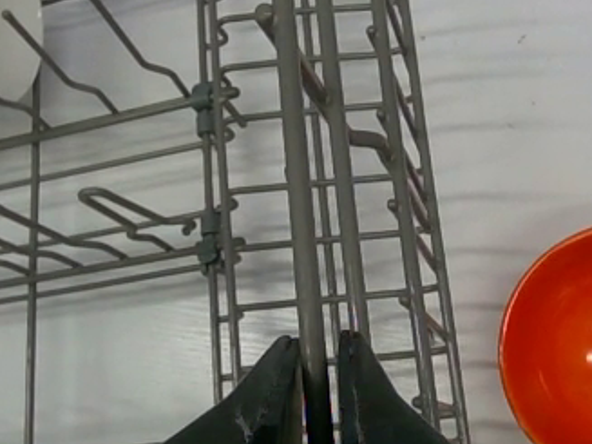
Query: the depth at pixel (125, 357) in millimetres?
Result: Approximately 379 mm.
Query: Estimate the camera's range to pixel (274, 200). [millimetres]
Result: Looks like 368 mm.
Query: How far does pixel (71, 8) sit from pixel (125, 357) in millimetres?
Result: They're about 217 mm apart.
